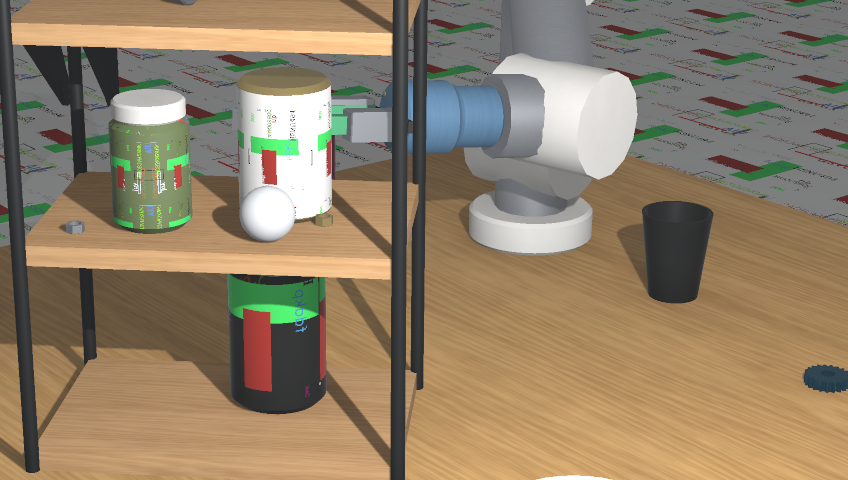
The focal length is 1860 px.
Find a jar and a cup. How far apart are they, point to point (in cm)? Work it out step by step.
Jar: pixel (150, 161), depth ~ 141.5 cm
Cup: pixel (675, 249), depth ~ 180.4 cm
Gap in the image plane ~ 45.6 cm
Depth gap = 180.4 - 141.5 = 38.9 cm
Total distance = sqrt(gap in the image plane**2 + depth gap**2) = sqrt(45.6**2 + 38.9**2) = 59.9 cm
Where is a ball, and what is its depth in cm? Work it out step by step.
Pixel: (267, 213)
Opposite edges: (239, 214), (294, 214)
Size in pixels = 294 - 239 = 55 px
Real size ~ 4.1 cm
Distance from the camera = focal length * real size / size in pixels = 1860 * 4.1 / 55 = 138.7 cm
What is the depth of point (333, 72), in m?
5.125
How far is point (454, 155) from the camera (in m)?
2.292
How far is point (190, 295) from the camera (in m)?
1.836
